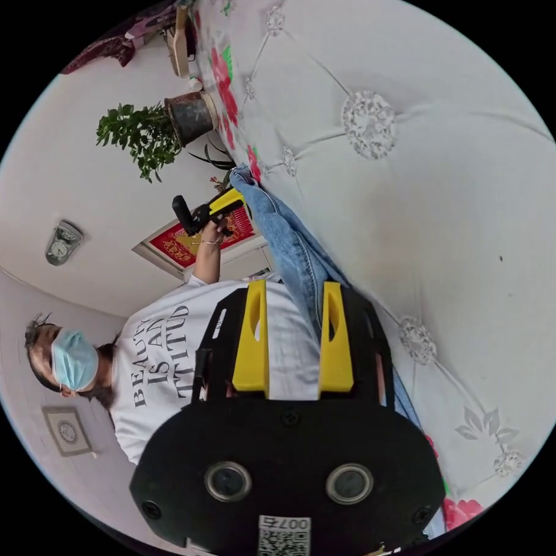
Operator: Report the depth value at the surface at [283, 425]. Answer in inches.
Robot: Maybe 1.6 in.
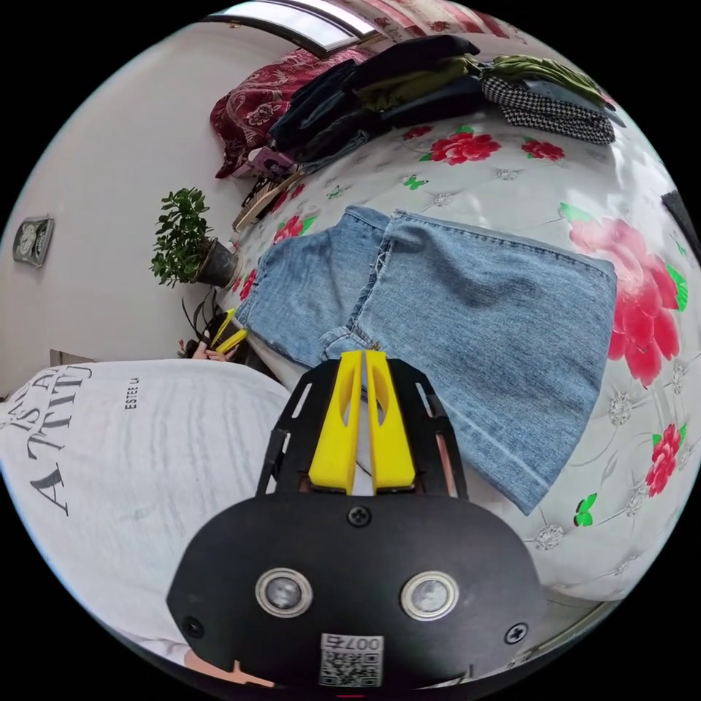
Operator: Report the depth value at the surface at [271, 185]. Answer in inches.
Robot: Maybe 26.6 in.
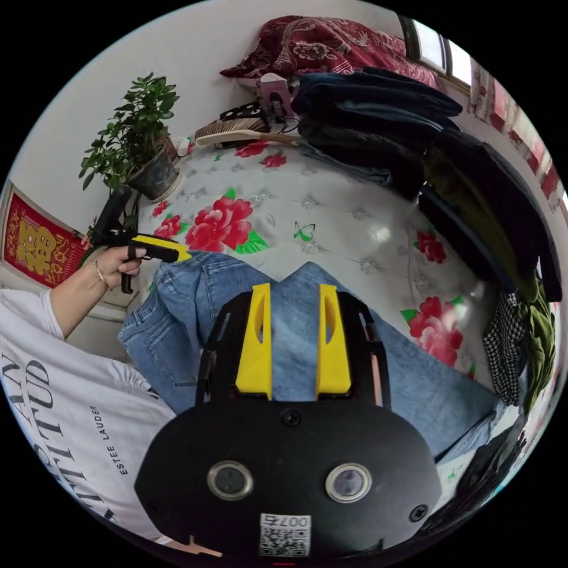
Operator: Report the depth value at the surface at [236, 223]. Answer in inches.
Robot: Maybe 14.2 in.
